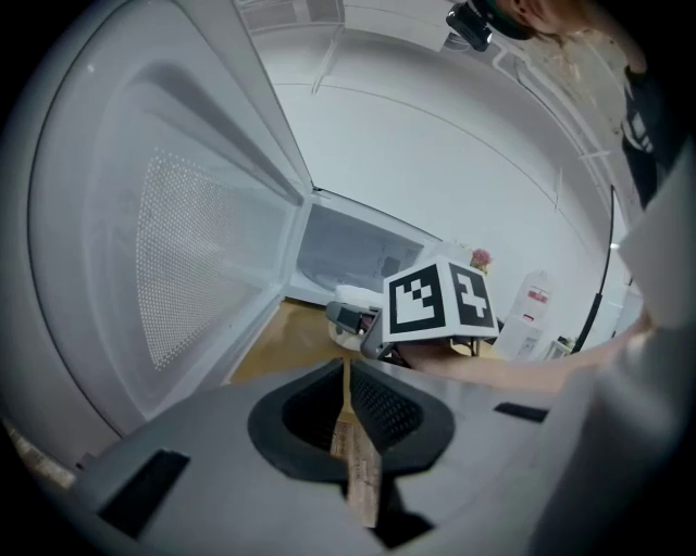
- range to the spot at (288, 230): 0.265 m
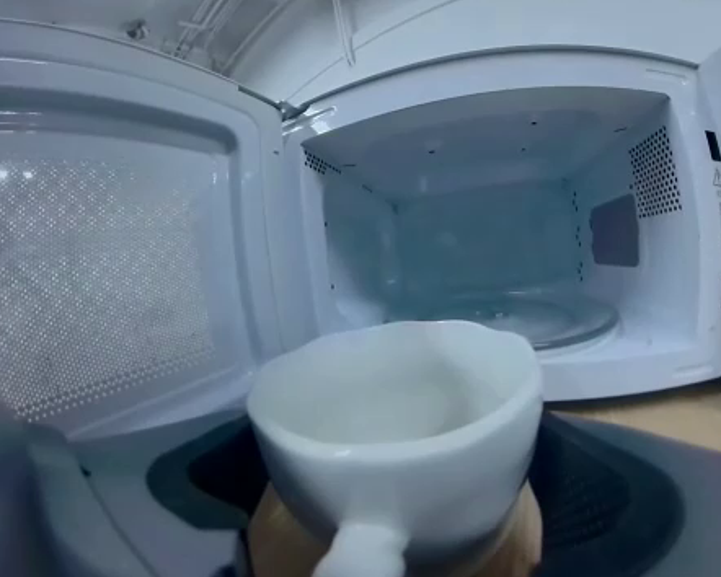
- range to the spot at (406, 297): 0.408 m
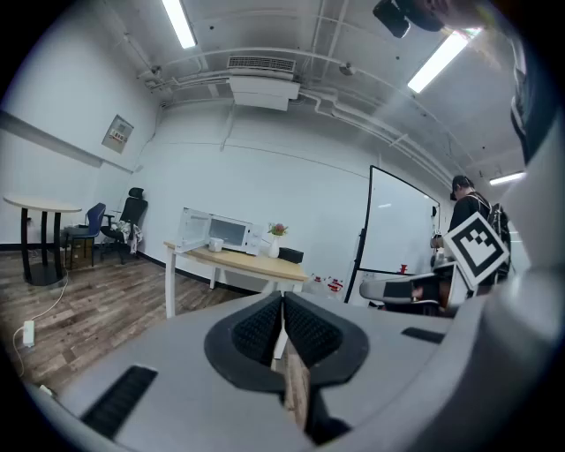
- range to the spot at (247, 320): 0.066 m
